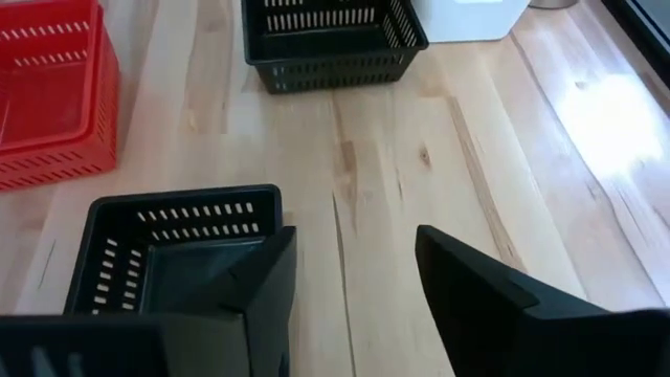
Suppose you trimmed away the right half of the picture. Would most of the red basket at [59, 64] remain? yes
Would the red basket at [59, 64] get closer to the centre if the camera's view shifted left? yes
